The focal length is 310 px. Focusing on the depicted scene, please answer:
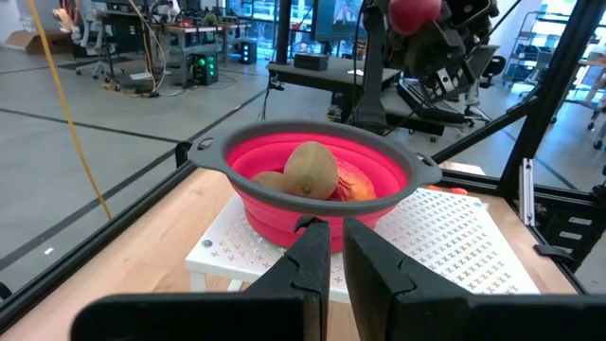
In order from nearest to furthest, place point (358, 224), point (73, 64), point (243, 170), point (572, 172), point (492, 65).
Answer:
point (358, 224) → point (243, 170) → point (572, 172) → point (492, 65) → point (73, 64)

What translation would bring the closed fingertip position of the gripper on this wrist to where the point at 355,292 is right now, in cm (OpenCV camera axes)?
(0.4, 1.4, -2.4)

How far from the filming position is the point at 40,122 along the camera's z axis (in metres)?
3.02

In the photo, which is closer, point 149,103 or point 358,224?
point 358,224

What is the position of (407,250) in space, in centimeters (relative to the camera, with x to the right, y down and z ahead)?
(10.1, 7.6, 30.2)

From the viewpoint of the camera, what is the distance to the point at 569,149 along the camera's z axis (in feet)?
12.04

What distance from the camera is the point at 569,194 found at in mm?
730

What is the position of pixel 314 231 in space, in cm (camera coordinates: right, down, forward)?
(0.3, 1.7, 9.1)

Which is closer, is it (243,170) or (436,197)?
(243,170)

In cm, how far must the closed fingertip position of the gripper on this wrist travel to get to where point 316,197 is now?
15.4

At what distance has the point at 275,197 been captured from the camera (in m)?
0.22

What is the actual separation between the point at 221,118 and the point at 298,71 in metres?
2.57

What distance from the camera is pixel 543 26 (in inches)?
172.73

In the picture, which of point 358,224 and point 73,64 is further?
point 73,64

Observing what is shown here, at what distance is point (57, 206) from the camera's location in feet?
6.22

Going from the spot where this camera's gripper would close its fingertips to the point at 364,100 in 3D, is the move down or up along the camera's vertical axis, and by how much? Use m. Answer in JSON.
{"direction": "up", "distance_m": 0.190}

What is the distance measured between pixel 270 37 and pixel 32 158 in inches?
170.48

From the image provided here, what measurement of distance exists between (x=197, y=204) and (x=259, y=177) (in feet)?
1.02

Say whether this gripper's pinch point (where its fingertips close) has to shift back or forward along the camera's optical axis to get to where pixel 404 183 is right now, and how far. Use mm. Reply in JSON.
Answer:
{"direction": "forward", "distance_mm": 186}

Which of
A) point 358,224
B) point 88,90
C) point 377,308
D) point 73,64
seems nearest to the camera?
point 377,308

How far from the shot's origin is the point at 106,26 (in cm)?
392.6

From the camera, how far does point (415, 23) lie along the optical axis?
1.184ft

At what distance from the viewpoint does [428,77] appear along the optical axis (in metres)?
0.39

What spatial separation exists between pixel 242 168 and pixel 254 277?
0.12m

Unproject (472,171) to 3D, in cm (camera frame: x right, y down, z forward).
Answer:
(44.8, -0.5, 82.0)

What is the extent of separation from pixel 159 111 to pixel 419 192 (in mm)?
3819

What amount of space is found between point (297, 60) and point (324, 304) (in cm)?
126.2
